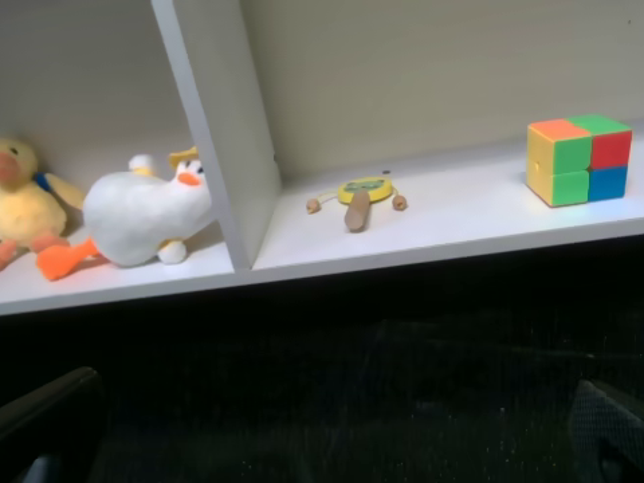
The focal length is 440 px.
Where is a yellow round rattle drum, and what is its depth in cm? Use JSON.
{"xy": [362, 192], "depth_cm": 38.6}
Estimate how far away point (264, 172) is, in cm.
40.8
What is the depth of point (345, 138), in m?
0.480
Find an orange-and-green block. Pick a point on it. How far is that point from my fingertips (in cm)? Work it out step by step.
Where the fingertips would meet: at (315, 380), depth ≈ 9.9 cm
Orange-and-green block: at (577, 145), depth ≈ 29.9 cm
Ahead = object depth - fingertip depth = 29.9 - 9.9 = 20.0 cm
Right of the fingertips ≈ 18.0 cm
Down from the fingertips ≈ -9.9 cm
Total distance = √(ahead² + right² + down²) = √(20.0² + 18.0² + (-9.9)²) = 28.7 cm
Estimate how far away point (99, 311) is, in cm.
48.4
